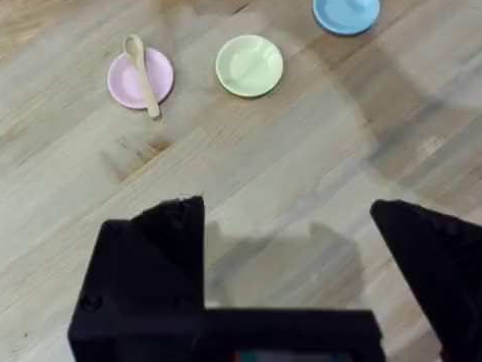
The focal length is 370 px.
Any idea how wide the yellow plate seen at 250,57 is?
Around 7.8 centimeters across.
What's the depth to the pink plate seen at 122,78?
About 45.0 centimeters.
